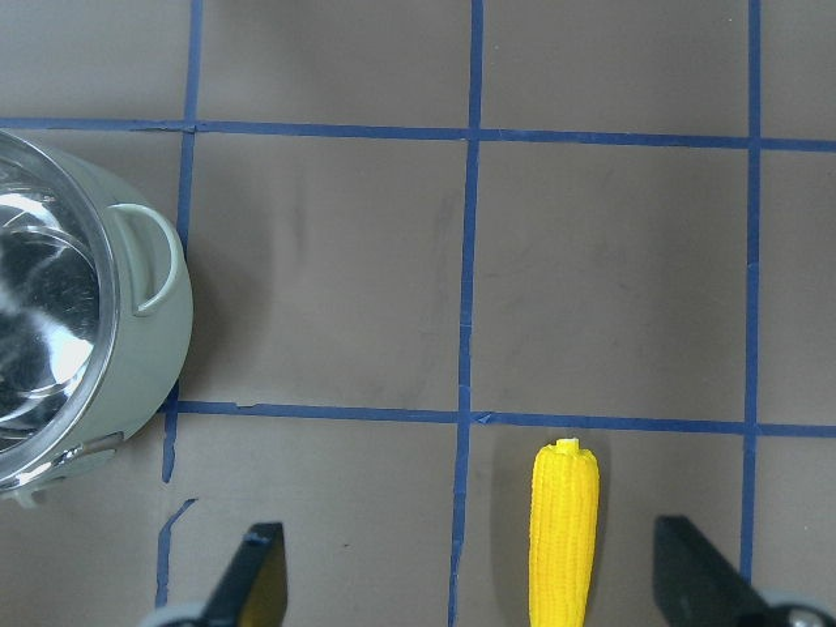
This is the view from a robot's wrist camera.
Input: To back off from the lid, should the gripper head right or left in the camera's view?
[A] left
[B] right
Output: [B] right
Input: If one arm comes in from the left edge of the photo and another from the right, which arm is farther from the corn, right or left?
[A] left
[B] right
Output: [A] left
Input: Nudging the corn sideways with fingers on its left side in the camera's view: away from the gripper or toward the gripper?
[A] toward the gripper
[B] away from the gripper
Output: [B] away from the gripper
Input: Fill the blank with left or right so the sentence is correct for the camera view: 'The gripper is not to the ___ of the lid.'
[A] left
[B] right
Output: [A] left
